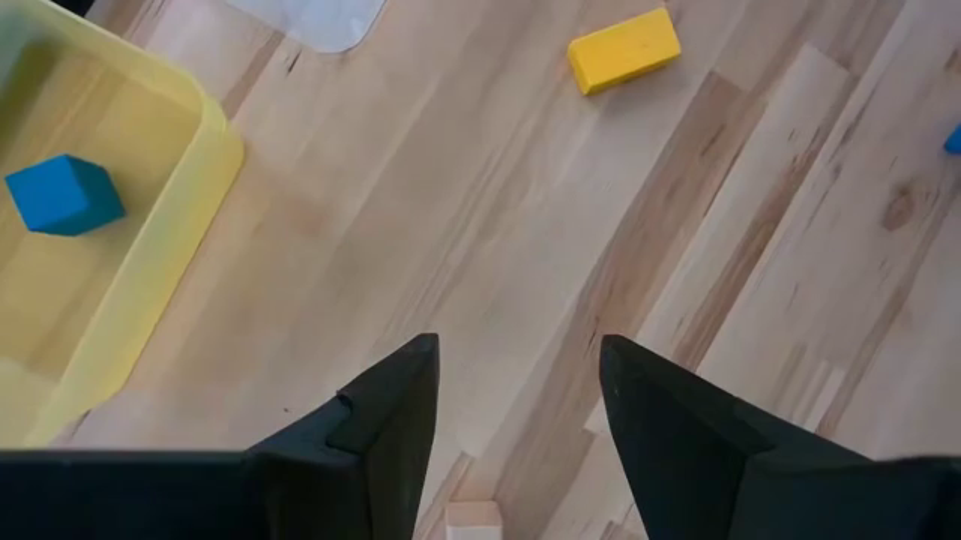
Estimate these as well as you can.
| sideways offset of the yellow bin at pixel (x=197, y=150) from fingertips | Left: 136 mm |
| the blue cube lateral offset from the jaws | Left: 212 mm |
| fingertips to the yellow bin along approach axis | 121 mm |
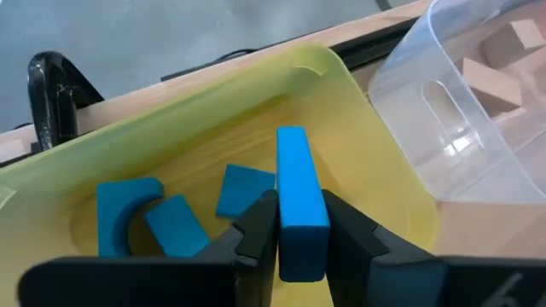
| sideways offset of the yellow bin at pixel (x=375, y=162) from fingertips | Right: 49 mm |
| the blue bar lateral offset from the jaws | Left: 2 mm |
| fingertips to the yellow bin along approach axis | 56 mm |
